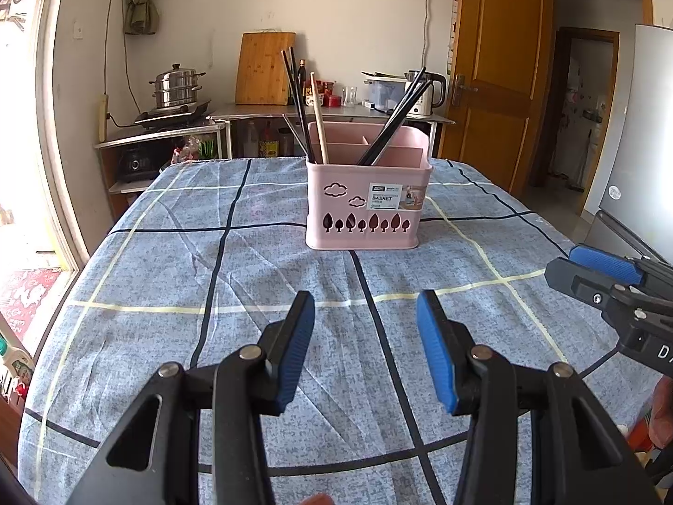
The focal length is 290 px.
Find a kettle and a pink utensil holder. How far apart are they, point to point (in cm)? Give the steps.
Kettle: at (423, 109), depth ≈ 130.7 cm
Pink utensil holder: at (348, 195), depth ≈ 32.5 cm
Offset across the image ≈ 61.5 cm
Depth offset = 130.7 - 32.5 = 98.2 cm
Total distance = √(offset across the image² + depth offset²) = √(61.5² + 98.2²) = 115.9 cm
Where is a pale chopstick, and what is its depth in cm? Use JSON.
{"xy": [325, 159], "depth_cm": 30.5}
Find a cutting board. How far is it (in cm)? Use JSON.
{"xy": [261, 73], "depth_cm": 136.1}
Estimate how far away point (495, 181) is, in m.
1.78
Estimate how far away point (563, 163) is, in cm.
301.9
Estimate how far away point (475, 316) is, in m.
0.27
